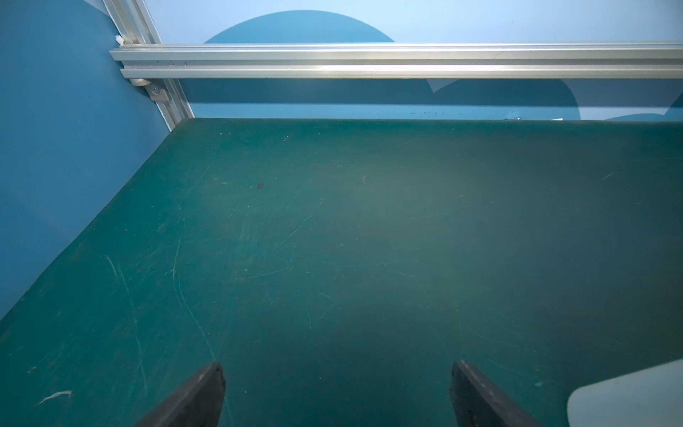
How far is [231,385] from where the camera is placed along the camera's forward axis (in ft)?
0.502

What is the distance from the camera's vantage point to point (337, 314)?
181 mm

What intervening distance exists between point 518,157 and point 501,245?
0.147m

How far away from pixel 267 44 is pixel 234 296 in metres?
0.295

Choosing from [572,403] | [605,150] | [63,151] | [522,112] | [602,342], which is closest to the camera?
[572,403]

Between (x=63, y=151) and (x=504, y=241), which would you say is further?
(x=63, y=151)

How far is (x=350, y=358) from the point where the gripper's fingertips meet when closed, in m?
0.074

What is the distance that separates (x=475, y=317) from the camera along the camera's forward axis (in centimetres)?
17.8

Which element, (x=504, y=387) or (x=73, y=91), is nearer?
(x=504, y=387)

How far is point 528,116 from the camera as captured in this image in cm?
36.1

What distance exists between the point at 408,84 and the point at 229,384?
0.387 meters

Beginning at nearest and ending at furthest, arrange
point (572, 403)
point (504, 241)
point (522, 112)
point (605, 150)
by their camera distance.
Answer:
point (572, 403) < point (504, 241) < point (605, 150) < point (522, 112)

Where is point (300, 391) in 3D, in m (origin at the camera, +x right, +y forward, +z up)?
(-0.023, 0.149, -0.094)

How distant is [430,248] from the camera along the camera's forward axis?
8.56 inches

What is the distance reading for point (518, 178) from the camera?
0.275 m

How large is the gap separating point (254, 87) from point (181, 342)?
331 mm

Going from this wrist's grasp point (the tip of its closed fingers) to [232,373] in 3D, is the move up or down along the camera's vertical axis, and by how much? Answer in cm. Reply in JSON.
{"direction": "down", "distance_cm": 3.8}

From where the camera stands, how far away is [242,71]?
311 mm

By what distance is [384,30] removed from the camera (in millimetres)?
317

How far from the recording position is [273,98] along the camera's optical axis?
1.198 ft

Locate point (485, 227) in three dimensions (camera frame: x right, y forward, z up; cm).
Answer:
(14.3, 23.2, 0.2)

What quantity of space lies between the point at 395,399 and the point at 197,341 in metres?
0.139

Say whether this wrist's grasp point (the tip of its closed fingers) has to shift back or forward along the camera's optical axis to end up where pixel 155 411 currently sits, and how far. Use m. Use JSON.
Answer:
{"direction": "back", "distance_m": 0.028}

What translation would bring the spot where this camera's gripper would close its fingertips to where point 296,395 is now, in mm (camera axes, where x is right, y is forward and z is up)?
(-26, 53, -45)

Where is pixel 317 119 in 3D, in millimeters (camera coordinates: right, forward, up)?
(-31, 366, 158)

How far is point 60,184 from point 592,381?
49.0cm

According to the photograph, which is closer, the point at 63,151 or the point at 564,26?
the point at 63,151
